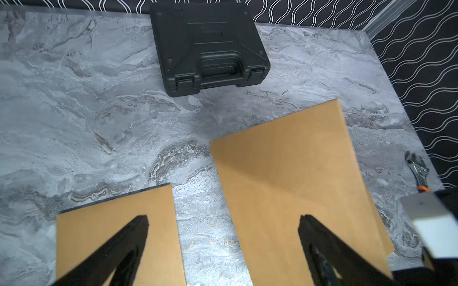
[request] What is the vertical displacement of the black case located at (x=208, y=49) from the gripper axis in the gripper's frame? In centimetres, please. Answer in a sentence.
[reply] In the gripper frame, the vertical correction needed to align with the black case located at (x=208, y=49) is 8.7 centimeters up.
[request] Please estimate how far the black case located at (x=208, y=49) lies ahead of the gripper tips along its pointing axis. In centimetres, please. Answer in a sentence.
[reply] The forward distance from the fingertips along the approach axis to the black case located at (x=208, y=49) is 30.0 centimeters.
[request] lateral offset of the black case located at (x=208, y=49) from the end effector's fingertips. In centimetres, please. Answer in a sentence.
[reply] In the left-right direction, the black case located at (x=208, y=49) is displaced from the claw by 3.5 centimeters to the left.
